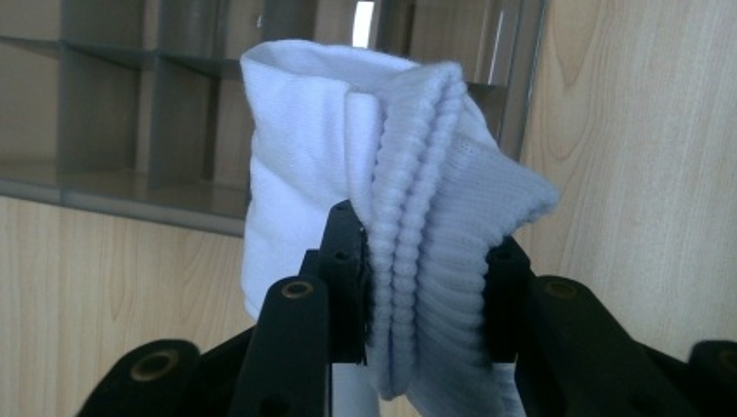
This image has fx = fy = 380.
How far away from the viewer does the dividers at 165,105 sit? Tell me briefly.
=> The depth is 21.2cm.
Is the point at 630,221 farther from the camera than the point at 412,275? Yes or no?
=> Yes
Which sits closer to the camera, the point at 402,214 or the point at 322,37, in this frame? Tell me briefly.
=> The closer one is the point at 402,214.
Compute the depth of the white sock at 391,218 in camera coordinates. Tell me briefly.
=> 8.6cm or so.
